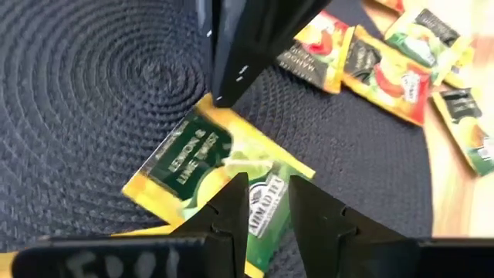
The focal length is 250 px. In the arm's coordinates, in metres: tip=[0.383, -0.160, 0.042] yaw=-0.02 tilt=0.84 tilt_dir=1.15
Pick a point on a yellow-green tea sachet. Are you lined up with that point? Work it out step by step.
Yellow-green tea sachet: pixel (208, 162)
Where the gripper would land if it went straight down: (246, 197)
Error right in the picture ≈ -0.022 m
Error up in the picture ≈ 0.017 m
Picture right, in the arm's axes = (cos(yaw), sin(yaw)) = (cos(-0.02), sin(-0.02)) = (1.000, -0.020)
Picture up, in the arm's axes = (-sin(yaw), cos(yaw)) = (0.020, 1.000)
Move = error right × picture right + error up × picture up = -0.022 × (1.000, -0.020) + 0.017 × (0.020, 1.000) = (-0.022, 0.017) m
New position = tip + move = (0.383, -0.160) + (-0.022, 0.017) = (0.361, -0.143) m
Distance to move = √((-0.022)² + 0.017²) = 0.028 m
Lined up (within 0.02 m)? 0.028 ≥ 0.02, so no
